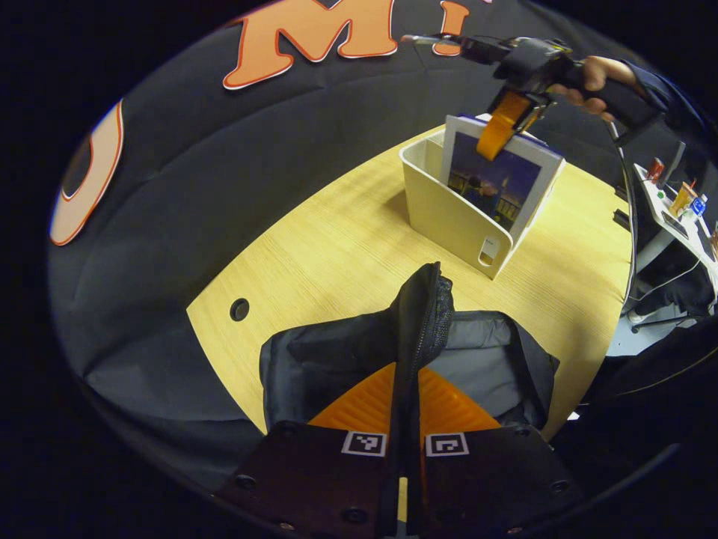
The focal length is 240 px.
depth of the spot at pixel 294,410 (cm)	26.8
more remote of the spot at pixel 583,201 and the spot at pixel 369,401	spot at pixel 583,201
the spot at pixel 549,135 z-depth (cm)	75.0
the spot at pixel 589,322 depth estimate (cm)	28.3
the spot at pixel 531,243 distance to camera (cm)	40.4
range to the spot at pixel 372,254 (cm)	47.4
